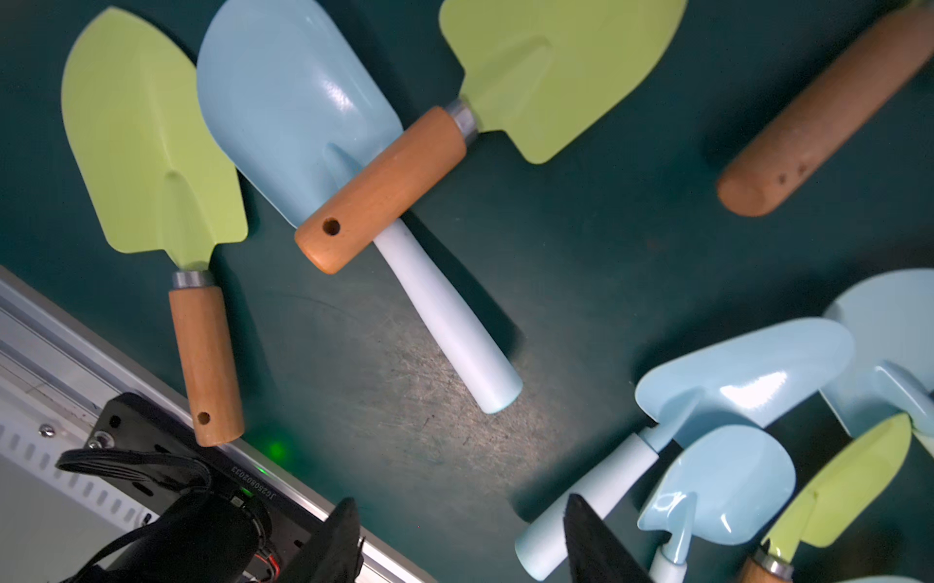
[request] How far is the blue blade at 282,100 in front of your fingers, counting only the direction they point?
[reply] Approximately 10.5 cm
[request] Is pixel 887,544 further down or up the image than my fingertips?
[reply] Down
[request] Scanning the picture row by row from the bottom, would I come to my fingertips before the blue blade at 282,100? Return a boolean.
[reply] True
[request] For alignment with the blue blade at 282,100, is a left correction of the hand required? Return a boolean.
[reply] True
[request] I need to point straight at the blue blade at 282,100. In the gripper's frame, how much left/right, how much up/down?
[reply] Left: 7.9 cm, up: 10.0 cm
